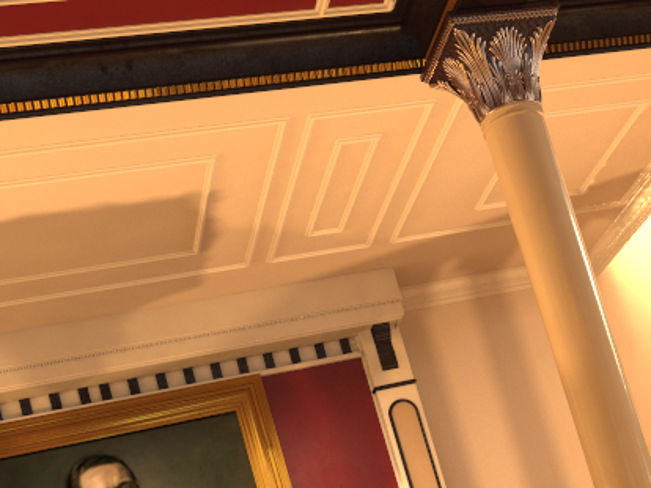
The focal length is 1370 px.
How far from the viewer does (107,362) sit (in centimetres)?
1164

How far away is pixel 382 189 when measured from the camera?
35.6 feet

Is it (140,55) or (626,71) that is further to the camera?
(626,71)

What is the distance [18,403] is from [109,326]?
3.18ft

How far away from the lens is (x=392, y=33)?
838 cm

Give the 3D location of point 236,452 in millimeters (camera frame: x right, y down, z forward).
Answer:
(-752, 1751, 11856)

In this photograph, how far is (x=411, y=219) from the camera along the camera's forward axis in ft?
37.8

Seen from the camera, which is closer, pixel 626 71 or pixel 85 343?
pixel 626 71

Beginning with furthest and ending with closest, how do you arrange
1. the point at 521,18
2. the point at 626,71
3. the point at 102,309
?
the point at 102,309 → the point at 626,71 → the point at 521,18

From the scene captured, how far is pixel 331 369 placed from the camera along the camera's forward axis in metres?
12.3

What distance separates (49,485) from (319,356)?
250cm

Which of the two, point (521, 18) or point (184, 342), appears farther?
point (184, 342)

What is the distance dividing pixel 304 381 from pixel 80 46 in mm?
4964

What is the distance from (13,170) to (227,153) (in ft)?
4.39

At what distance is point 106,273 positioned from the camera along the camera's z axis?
36.1ft

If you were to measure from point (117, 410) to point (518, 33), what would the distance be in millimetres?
5399

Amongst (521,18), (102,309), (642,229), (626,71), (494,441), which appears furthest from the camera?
(642,229)

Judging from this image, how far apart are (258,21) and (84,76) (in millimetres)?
962

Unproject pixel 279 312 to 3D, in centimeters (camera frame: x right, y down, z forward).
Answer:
(-39, 58, 1204)

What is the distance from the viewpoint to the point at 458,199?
1136 centimetres

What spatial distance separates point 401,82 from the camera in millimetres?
9376

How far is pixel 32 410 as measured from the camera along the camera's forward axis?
38.8ft

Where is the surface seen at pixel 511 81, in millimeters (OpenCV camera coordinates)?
(1018, -902, 7892)
